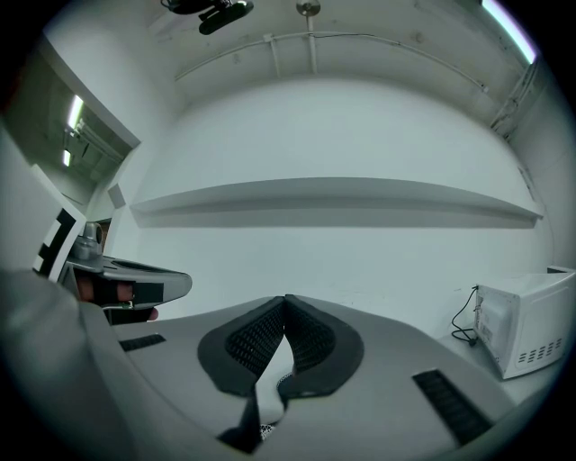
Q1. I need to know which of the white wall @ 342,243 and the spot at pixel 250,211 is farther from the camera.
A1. The spot at pixel 250,211.

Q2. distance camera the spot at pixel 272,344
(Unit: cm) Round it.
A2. Roughly 8 cm.

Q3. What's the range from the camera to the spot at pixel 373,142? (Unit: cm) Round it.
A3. Roughly 46 cm.

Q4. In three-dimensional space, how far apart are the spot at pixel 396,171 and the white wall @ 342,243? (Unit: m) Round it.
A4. Roughly 0.36 m.

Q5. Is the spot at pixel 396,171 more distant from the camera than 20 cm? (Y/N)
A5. Y.

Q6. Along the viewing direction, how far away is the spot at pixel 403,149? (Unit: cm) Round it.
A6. Roughly 44 cm.

